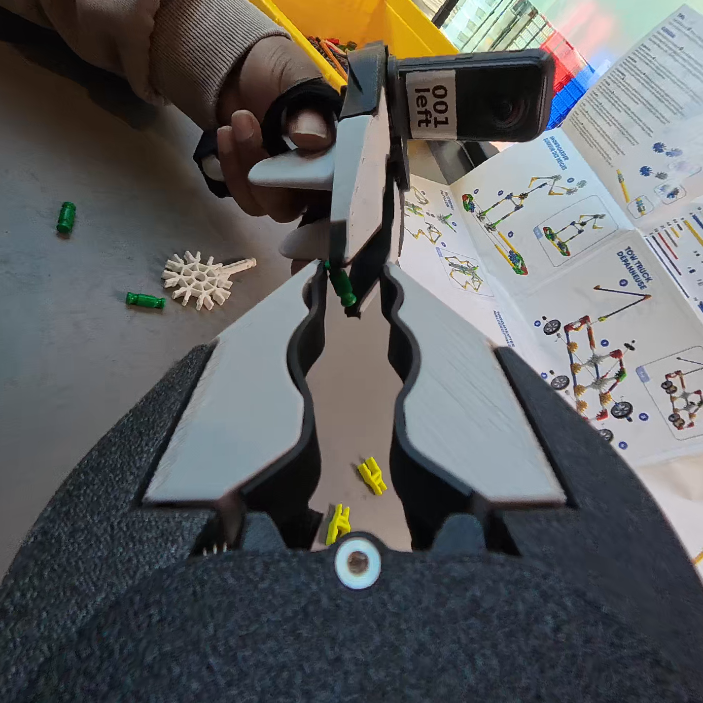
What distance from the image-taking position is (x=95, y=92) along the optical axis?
0.833 feet

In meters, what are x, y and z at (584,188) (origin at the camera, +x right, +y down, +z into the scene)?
(0.241, -0.170, 0.389)

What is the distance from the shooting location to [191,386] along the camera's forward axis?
0.086 metres

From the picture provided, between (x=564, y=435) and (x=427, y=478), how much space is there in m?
0.028

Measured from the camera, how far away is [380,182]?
0.146 meters

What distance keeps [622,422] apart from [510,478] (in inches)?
14.49

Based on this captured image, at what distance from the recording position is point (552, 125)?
4.252 m

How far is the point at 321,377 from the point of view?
252 millimetres

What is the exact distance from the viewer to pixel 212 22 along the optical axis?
0.682 ft

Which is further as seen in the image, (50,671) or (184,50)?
(184,50)

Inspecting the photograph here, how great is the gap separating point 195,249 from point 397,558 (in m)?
0.232

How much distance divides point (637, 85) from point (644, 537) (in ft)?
1.600

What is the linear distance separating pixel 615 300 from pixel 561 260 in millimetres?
66

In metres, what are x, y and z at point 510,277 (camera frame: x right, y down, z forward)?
(0.180, -0.087, 0.439)

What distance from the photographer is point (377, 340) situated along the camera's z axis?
299 mm

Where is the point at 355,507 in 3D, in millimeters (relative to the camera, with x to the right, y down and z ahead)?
(2, 82, 224)

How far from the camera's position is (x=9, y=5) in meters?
0.217

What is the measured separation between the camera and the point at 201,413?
3.16 inches

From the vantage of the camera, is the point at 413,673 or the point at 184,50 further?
the point at 184,50

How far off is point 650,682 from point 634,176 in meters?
0.439
